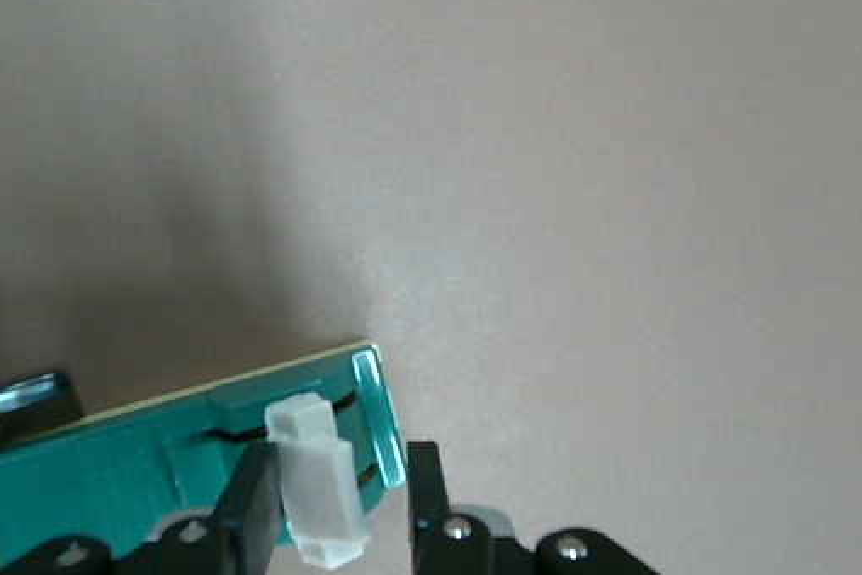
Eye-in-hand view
(1) For this frame, decide whether the end effector is aligned with the narrow green rectangular load switch at (104, 475) to within 32mm.
Solution: No
(2) How far must I push the gripper forward so the fingertips line up with the narrow green rectangular load switch at (104, 475)?
Solution: 22mm
